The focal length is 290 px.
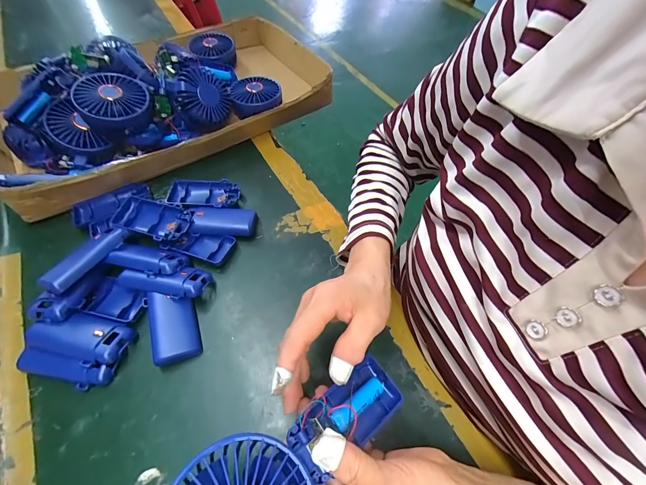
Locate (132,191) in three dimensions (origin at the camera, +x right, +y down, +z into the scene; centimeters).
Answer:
(-27.0, -7.2, 41.4)

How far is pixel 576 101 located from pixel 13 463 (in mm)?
482

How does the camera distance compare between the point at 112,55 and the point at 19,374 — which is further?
the point at 112,55

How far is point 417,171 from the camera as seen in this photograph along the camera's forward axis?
35.2cm

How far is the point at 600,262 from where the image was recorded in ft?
0.525

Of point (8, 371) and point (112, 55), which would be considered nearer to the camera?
point (8, 371)

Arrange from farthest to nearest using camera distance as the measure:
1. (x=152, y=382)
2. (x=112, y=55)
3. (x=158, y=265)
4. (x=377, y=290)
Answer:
(x=112, y=55) → (x=158, y=265) → (x=152, y=382) → (x=377, y=290)

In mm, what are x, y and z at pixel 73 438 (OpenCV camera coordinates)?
(-224, 175, 262)

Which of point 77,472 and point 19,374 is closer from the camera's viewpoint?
point 77,472

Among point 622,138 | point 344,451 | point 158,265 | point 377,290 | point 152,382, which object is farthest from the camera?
point 158,265

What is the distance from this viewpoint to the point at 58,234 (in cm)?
38.3

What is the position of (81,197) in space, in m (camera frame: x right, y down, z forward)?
(-0.325, -0.061, 0.393)

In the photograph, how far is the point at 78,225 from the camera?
0.378m

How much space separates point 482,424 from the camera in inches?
10.12

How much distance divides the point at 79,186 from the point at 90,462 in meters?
0.314

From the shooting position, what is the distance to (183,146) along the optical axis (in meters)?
0.413

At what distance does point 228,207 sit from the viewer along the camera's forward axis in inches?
15.61

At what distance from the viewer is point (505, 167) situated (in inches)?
7.74

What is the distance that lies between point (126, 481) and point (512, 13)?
1.513 ft

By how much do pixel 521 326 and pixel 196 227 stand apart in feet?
1.150

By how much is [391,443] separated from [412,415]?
1.24 inches

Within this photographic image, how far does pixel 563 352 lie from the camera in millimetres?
174

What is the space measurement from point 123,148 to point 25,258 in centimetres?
19.4
